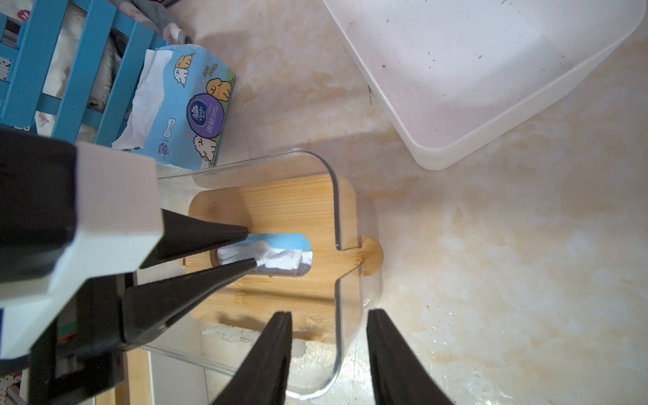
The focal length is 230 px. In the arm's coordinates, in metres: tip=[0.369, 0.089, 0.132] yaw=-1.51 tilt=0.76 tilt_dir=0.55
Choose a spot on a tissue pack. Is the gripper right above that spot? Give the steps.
Tissue pack: pixel (183, 137)
Going straight down, the gripper lands at: (381, 285)
Offset right in the picture: about -0.213 m
Offset up in the picture: about 0.147 m
Picture right, in the arm's axes = (cos(yaw), sin(yaw)) = (cos(-1.51), sin(-1.51)) = (0.061, -0.998)
Picture up, in the arm's axes = (-sin(yaw), cos(yaw)) = (0.998, 0.061)
Move = offset right * picture right + offset up * picture up = -0.213 * (0.061, -0.998) + 0.147 * (0.998, 0.061) = (0.134, 0.222) m
Goal = tip + move = (0.369, 0.089) + (0.134, 0.222) = (0.503, 0.311) m
Distance to move = sqrt(0.134^2 + 0.222^2) = 0.259 m
Lined up (within 0.02 m)? 0.259 >= 0.02, so no
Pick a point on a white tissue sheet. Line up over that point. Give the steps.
White tissue sheet: pixel (149, 93)
Going straight down, the gripper lands at: (381, 285)
Offset right in the picture: about -0.272 m
Offset up in the picture: about 0.208 m
Picture right, in the arm's axes = (cos(yaw), sin(yaw)) = (cos(-1.51), sin(-1.51)) = (0.061, -0.998)
Picture up, in the arm's axes = (-sin(yaw), cos(yaw)) = (0.998, 0.061)
Move = offset right * picture right + offset up * picture up = -0.272 * (0.061, -0.998) + 0.208 * (0.998, 0.061) = (0.191, 0.284) m
Goal = tip + move = (0.369, 0.089) + (0.191, 0.284) = (0.560, 0.373) m
Distance to move = sqrt(0.191^2 + 0.284^2) = 0.342 m
Lined up before the move (within 0.02 m)? 0.342 >= 0.02, so no
